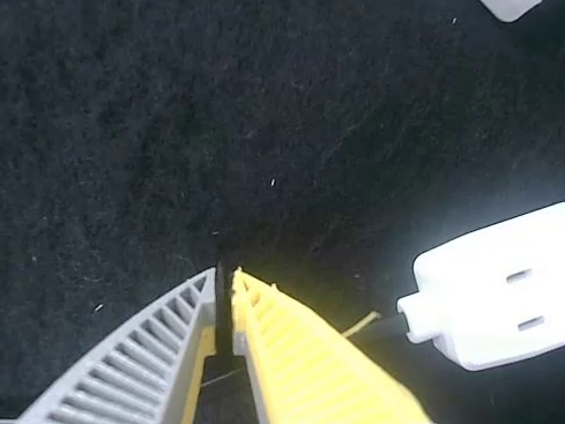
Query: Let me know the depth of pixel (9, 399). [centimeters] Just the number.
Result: 12.4
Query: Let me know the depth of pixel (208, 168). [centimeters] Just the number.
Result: 13.1
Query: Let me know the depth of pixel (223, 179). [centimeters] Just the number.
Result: 13.1
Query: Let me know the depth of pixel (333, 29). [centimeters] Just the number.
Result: 13.5
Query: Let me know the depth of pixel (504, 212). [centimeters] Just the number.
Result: 13.9
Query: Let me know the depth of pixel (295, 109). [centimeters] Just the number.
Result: 13.4
